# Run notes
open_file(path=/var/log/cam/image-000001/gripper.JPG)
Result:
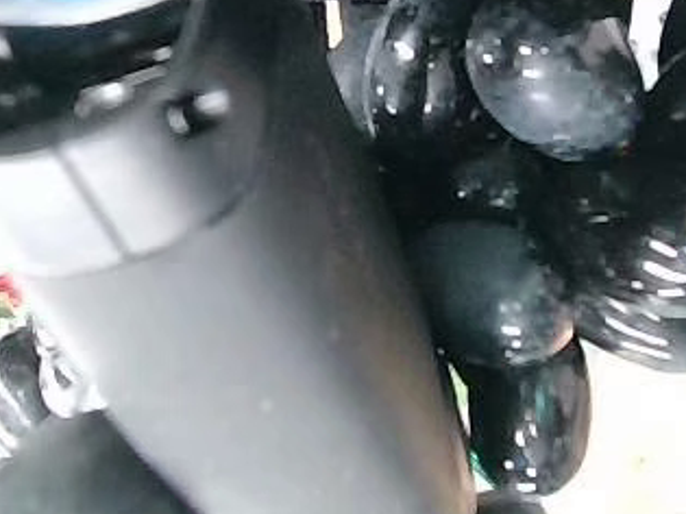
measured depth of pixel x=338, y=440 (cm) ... 7.6
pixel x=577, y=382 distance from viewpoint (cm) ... 9.3
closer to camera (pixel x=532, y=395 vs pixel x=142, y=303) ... pixel x=142, y=303
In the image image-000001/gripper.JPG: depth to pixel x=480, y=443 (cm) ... 9.8
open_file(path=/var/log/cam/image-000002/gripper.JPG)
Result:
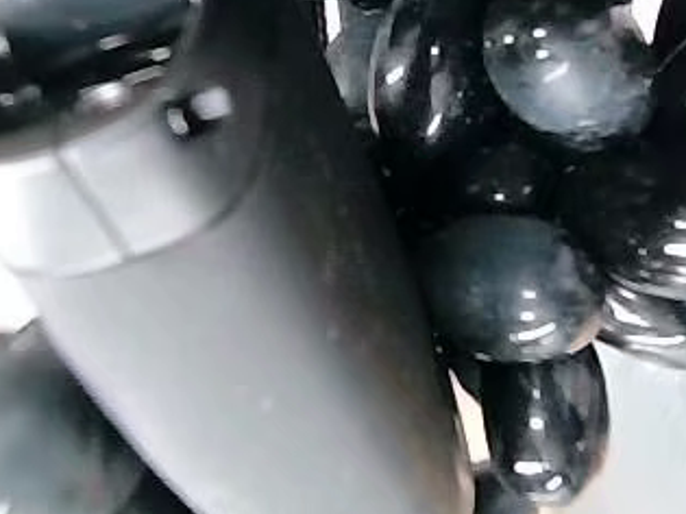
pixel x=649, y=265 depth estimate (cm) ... 7.7
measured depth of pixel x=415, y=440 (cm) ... 7.9
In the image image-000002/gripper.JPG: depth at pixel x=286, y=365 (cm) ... 6.6
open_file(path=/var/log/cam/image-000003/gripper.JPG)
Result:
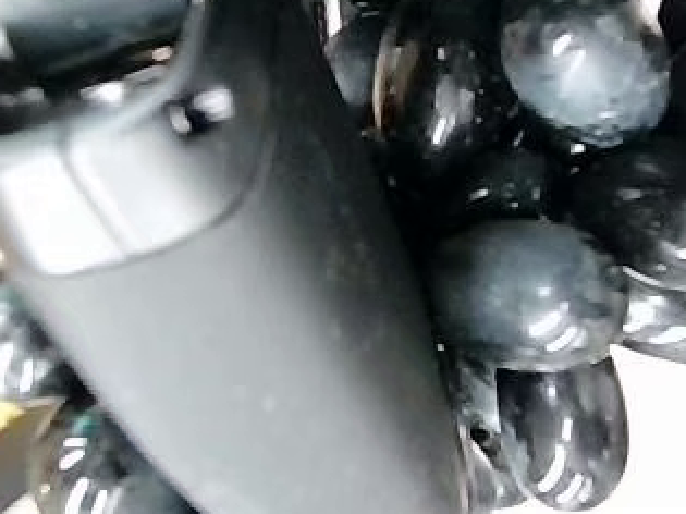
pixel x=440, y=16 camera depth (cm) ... 7.8
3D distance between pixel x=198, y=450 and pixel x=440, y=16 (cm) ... 5.6
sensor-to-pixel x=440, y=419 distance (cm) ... 8.3
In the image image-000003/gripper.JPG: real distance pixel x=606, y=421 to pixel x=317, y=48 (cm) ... 6.5
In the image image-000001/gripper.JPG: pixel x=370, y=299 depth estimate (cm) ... 7.5
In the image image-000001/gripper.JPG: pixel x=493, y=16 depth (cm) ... 7.4
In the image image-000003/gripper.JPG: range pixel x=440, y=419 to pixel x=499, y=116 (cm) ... 3.9
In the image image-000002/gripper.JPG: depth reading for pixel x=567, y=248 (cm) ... 7.8
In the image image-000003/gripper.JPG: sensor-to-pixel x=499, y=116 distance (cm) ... 8.0
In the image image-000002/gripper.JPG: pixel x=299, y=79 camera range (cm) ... 6.0
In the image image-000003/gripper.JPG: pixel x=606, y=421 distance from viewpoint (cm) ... 9.2
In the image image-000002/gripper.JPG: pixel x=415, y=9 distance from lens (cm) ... 7.7
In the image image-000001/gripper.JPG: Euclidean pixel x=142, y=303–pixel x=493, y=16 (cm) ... 5.0
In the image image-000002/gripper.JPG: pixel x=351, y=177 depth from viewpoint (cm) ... 6.9
